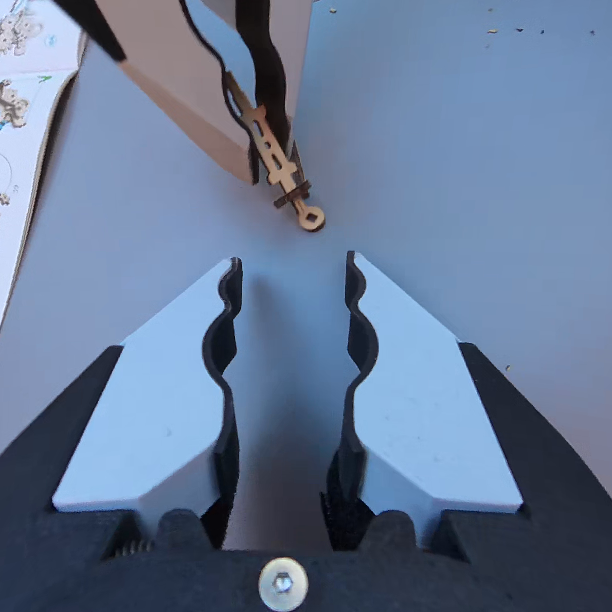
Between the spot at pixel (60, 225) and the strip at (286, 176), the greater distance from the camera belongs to the spot at pixel (60, 225).
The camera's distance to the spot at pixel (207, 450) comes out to 0.070 meters.
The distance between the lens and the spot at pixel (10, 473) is 0.067 meters.
